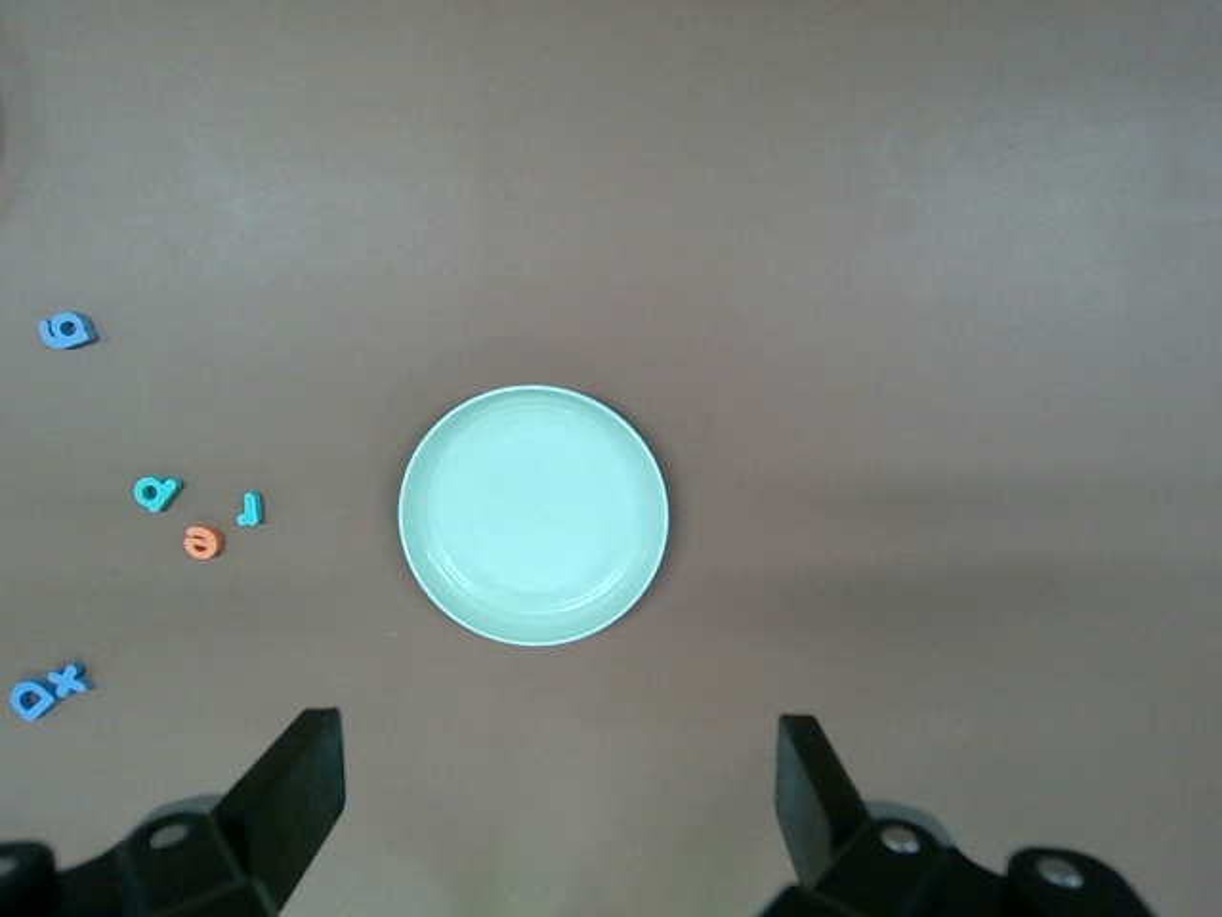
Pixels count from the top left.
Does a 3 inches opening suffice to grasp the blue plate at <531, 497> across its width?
no
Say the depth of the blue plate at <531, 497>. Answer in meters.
Around 0.565 meters.
